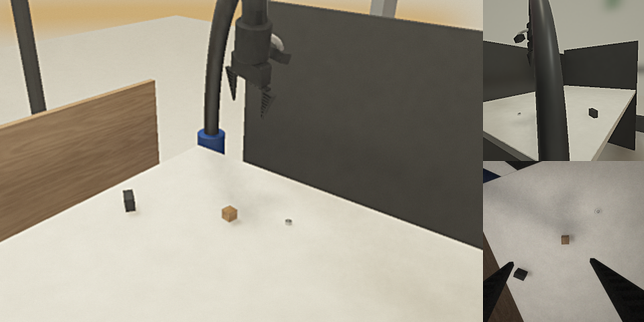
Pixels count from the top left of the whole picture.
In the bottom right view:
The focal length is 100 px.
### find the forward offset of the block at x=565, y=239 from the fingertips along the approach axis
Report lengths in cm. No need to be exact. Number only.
22

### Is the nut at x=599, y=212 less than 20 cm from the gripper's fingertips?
No.

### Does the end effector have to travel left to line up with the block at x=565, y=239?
No.

